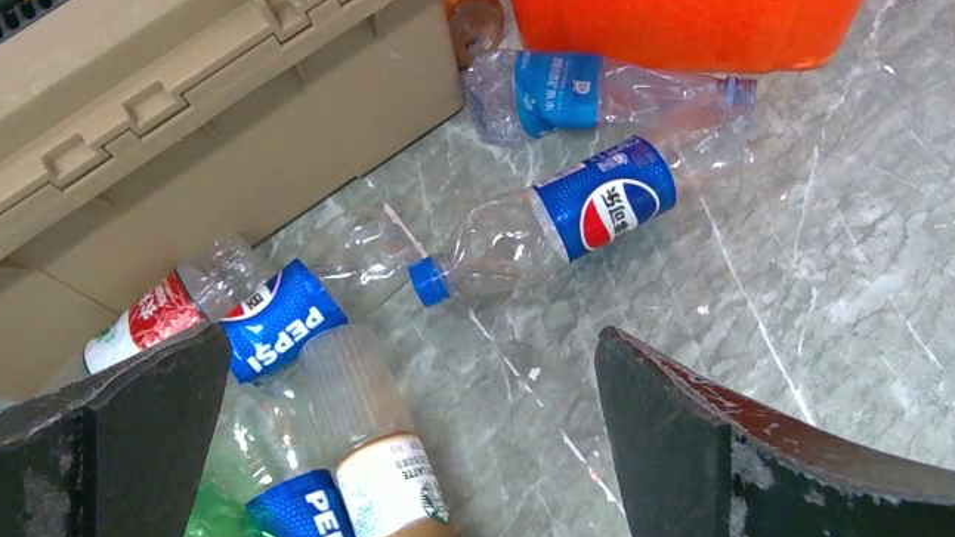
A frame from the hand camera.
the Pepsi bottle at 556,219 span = 234 mm.
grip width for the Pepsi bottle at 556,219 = 51 mm.
